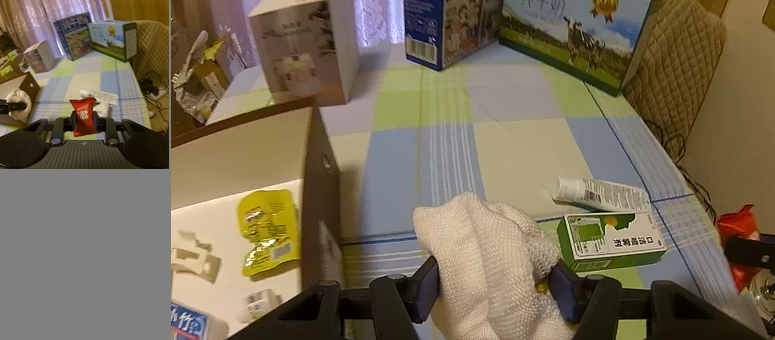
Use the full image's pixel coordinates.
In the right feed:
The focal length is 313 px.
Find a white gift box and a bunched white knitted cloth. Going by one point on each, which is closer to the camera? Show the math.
White gift box: pixel (309, 44), depth ≈ 33.0 cm
Bunched white knitted cloth: pixel (492, 257), depth ≈ 12.0 cm
Depths: 12.0 < 33.0
Closer to the camera: bunched white knitted cloth
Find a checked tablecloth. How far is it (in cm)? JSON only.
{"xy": [429, 149], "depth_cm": 38.4}
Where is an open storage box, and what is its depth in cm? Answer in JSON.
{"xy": [315, 181], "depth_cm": 21.9}
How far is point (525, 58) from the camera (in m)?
0.562
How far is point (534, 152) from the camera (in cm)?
39.9
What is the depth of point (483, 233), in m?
0.126
